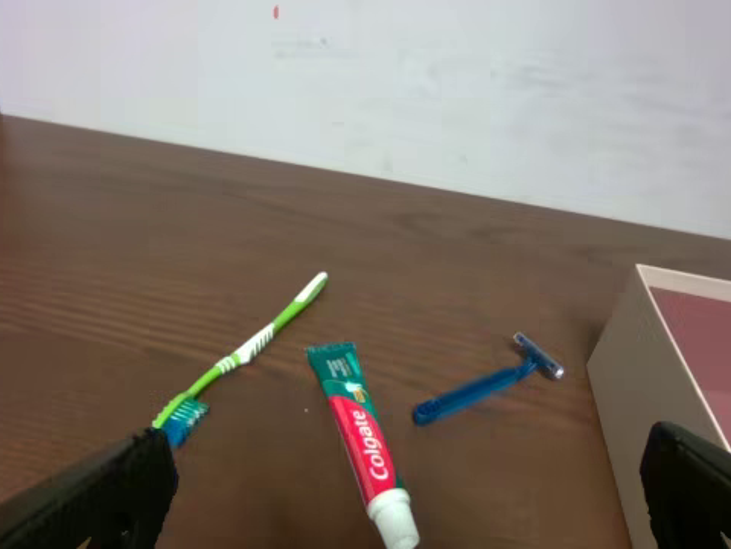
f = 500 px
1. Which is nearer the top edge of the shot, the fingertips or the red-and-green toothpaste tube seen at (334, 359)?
the red-and-green toothpaste tube seen at (334, 359)
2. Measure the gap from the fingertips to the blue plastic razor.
23.3 cm
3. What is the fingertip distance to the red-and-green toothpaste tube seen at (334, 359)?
23.3 cm
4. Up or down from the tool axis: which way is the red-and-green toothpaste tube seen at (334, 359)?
down
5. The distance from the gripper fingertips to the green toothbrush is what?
22.2 cm
